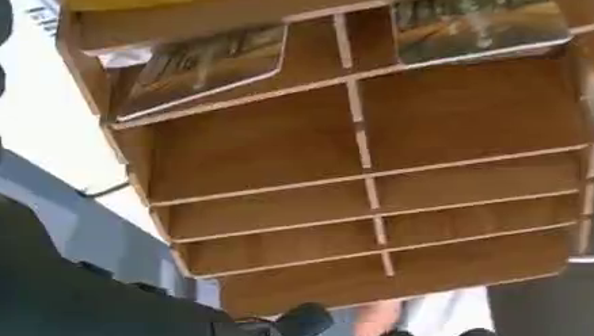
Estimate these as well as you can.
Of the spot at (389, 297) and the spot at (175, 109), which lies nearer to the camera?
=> spot at (175, 109)
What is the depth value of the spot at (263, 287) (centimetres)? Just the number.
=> 32.7
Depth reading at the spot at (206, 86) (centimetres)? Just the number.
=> 20.2
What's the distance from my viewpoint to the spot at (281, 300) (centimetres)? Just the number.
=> 32.5
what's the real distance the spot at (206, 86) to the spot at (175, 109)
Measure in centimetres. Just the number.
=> 1.3
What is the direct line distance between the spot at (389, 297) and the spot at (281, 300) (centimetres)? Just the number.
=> 6.0
